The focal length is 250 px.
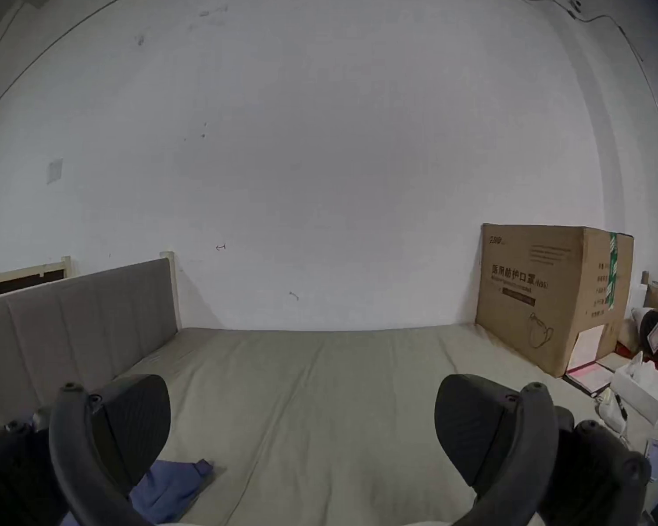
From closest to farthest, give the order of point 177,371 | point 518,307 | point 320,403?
point 320,403 < point 177,371 < point 518,307

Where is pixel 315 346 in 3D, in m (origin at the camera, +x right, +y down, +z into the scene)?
(-0.049, 0.331, 0.957)

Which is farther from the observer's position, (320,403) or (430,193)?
(430,193)

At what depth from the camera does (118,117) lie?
3.021ft

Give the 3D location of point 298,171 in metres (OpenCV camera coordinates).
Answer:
(-0.129, -0.399, 1.035)

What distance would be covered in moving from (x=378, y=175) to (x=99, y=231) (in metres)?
1.541

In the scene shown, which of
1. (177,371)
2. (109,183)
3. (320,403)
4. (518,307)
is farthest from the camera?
(109,183)

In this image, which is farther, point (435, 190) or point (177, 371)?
point (435, 190)

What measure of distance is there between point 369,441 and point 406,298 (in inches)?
29.79

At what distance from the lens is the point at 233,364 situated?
77.9 cm

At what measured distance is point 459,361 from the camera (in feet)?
2.565

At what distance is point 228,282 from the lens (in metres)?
1.083

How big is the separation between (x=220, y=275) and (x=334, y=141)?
797 mm

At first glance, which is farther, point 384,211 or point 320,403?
point 384,211

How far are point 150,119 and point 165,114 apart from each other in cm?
9.7

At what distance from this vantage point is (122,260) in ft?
3.415

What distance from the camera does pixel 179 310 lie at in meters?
1.088

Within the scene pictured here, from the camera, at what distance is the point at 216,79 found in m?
0.944

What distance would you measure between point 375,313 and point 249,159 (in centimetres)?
90.5

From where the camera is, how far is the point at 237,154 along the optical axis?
100.9cm

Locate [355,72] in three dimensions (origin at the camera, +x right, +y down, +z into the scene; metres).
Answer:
(0.152, -0.912, 0.972)

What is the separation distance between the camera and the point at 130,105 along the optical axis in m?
0.919

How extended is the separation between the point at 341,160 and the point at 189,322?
106.7 cm
